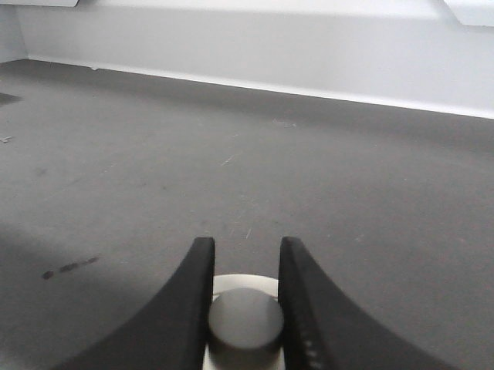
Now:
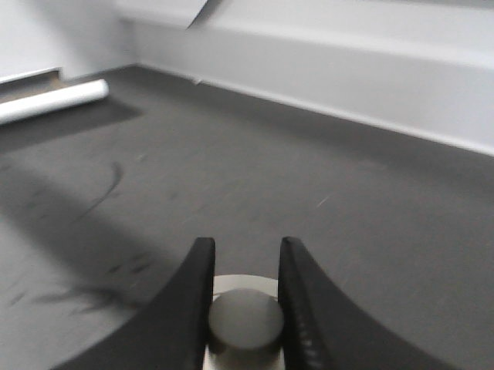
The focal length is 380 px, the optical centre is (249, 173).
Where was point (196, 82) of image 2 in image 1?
[93, 68]
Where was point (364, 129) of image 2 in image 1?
[275, 96]
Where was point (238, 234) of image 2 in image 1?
[120, 202]
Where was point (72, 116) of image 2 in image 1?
out of view
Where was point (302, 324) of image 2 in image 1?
on the gripper
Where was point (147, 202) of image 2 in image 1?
[6, 182]
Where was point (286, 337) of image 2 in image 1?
on the gripper
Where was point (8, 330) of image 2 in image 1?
out of view
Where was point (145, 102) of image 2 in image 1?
[27, 89]
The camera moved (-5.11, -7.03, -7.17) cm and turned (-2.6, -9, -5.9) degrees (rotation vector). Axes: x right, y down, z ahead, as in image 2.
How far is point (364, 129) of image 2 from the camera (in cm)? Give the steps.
Same point in image 1: (275, 96)
Lens distortion: small
Without the rotation = (275, 96) rotated by (2.6, 9, 5.9) degrees = (346, 82)
Disparity in y = 82 - 129 = -47 px
Pixels from centre = 82 - 173 = -91 px
Depth = (focal length * move down - pixels from centre * move ahead) / disparity = (380 * (-7.03) - (-91) * (-7.17)) / (-47) = (-2671.4 - 652.47) / (-47) = -3323.87 / (-47) = 70.7 cm
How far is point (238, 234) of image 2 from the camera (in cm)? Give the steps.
Same point in image 1: (120, 202)
Lens distortion: small
Without the rotation = (120, 202) rotated by (2.6, 9, 5.9) degrees = (182, 174)
Disparity in y = 174 - 234 = -60 px
Pixels from centre = 174 - 173 = 1 px
Depth = (focal length * move down - pixels from centre * move ahead) / disparity = (380 * (-7.03) - 1 * (-7.17)) / (-60) = (-2671.4 - (-7.17)) / (-60) = -2664.23 / (-60) = 44.4 cm
